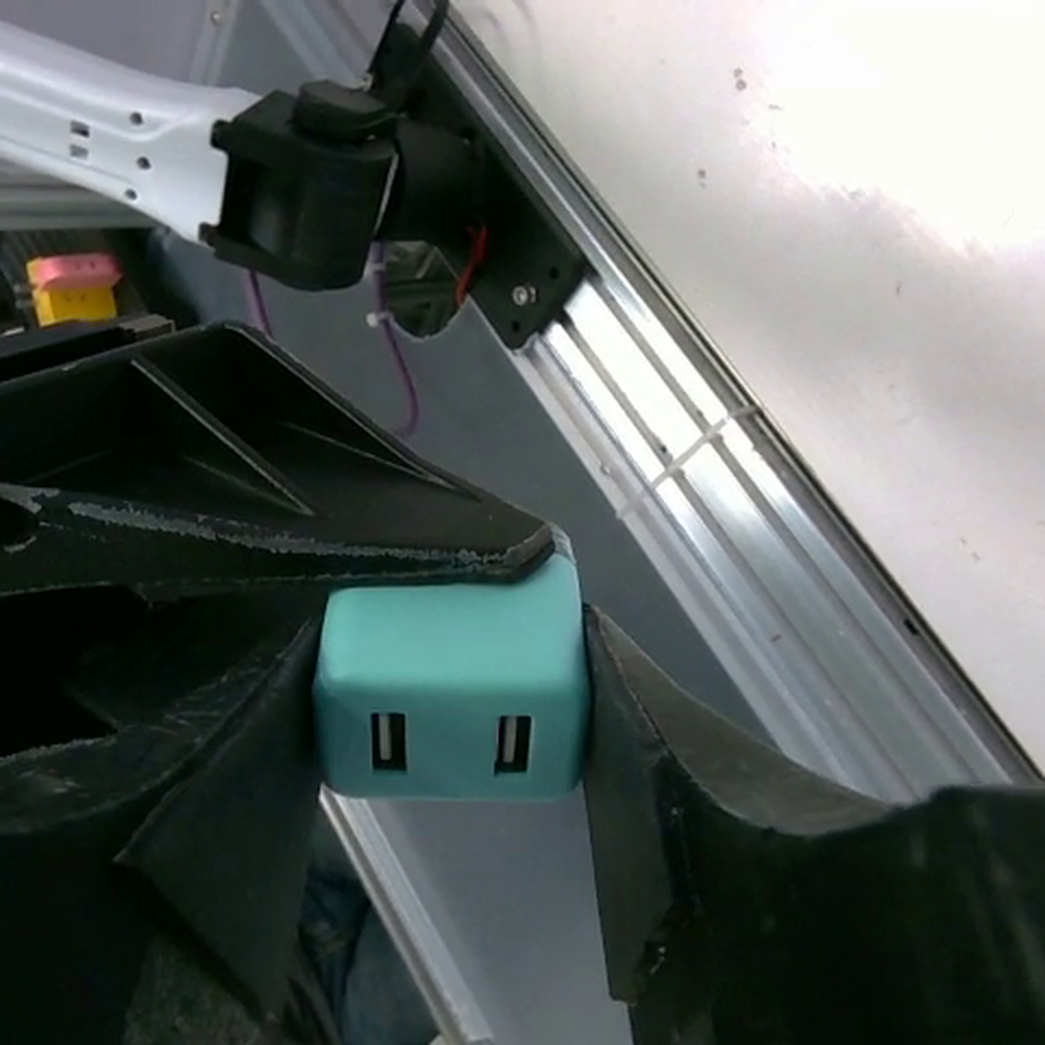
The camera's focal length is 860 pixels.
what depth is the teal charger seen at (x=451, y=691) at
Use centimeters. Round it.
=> 12 cm
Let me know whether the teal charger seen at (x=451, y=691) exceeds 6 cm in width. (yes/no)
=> no
